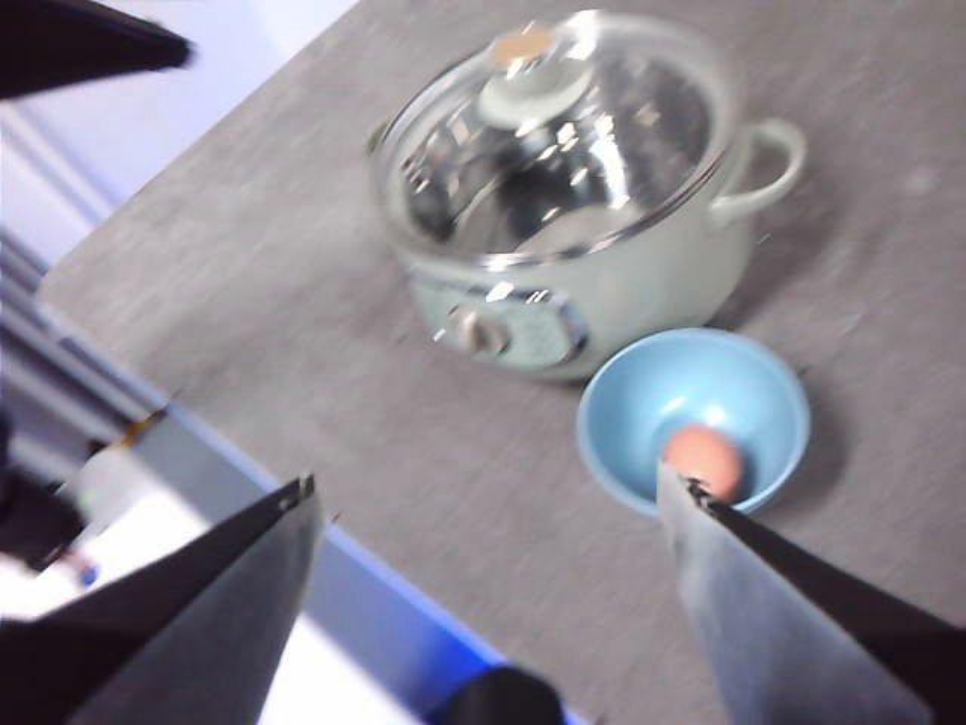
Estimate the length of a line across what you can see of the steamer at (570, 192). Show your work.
Real size ≈ 21.9 cm
Opposite edges: (404, 268), (743, 114)
Size in pixels = √((743 - 404)² + (268 - 114)²) = 372 px
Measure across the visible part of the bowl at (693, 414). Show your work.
Real size ≈ 12.6 cm
Opposite edges: (576, 428), (811, 414)
Size in pixels = √((811 - 576)² + (428 - 414)²) = 235 px
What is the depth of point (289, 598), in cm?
11.3
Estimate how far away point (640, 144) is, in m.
0.490
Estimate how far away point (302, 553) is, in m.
0.118
